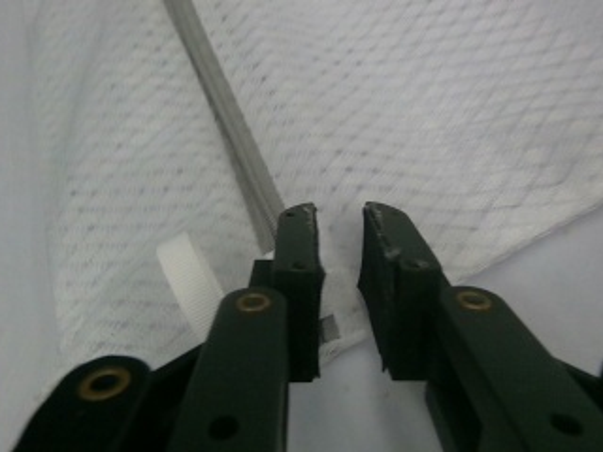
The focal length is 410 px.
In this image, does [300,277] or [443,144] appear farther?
[443,144]

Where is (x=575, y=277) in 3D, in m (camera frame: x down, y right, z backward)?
(0.013, 0.070, -0.102)

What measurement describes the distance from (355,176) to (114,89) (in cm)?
10.8

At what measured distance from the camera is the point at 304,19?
0.529 feet

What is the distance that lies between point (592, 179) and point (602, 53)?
0.045m

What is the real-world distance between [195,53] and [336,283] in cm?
11.6

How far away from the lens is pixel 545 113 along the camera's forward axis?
4.73 inches

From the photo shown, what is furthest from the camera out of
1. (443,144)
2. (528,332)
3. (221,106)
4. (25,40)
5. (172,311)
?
(25,40)

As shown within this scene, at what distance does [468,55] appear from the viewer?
0.135 m

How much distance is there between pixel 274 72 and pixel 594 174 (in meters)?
0.108

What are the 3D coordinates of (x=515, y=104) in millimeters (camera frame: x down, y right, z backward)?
(-38, 66, -124)

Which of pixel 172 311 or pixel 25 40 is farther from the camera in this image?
pixel 25 40

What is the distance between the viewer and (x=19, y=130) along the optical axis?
177mm

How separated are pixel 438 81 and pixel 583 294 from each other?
0.079 metres

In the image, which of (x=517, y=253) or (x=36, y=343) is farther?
(x=36, y=343)

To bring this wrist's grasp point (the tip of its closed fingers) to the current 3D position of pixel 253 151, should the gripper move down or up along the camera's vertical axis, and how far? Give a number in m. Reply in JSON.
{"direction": "up", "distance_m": 0.030}

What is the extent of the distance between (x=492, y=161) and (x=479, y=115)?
0.055 ft

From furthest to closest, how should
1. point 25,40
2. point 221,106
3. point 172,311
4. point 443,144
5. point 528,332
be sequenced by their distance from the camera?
point 25,40, point 221,106, point 443,144, point 172,311, point 528,332

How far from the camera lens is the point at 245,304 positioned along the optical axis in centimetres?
7.0

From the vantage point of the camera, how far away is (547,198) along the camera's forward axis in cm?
11.1

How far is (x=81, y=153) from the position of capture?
0.509ft

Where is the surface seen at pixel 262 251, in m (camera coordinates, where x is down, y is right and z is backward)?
(0.006, -0.010, -0.103)

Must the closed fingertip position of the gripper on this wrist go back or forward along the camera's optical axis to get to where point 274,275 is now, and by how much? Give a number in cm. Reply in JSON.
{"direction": "back", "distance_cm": 3.8}

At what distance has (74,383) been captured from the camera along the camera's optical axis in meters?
0.057

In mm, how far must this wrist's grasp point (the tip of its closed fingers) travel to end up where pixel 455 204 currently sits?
34

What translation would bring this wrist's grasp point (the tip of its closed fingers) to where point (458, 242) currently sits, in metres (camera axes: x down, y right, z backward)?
(-0.002, 0.028, 0.007)

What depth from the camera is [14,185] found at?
166 millimetres
